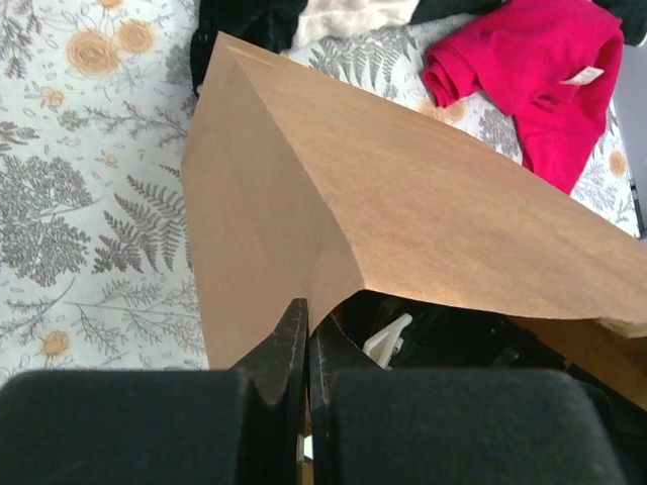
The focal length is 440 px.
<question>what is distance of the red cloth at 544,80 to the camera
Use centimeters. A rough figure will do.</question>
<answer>55 cm</answer>
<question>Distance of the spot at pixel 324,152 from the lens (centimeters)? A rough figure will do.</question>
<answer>17 cm</answer>
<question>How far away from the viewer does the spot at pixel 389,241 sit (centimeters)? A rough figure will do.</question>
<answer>13 cm</answer>
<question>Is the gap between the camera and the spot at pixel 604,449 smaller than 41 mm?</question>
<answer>Yes</answer>
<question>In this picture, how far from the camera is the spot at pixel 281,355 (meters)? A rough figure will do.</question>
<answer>0.09 m</answer>
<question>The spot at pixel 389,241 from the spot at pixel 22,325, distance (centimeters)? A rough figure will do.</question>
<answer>34 cm</answer>
